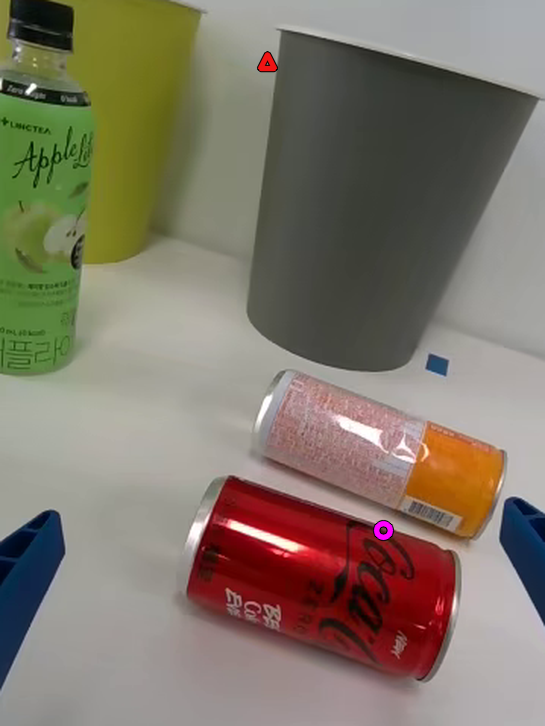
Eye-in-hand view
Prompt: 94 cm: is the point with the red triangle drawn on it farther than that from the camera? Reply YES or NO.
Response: NO

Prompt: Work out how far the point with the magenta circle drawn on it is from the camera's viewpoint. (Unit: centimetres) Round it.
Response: 24 cm

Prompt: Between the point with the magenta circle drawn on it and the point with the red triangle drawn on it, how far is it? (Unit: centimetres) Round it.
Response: 48 cm

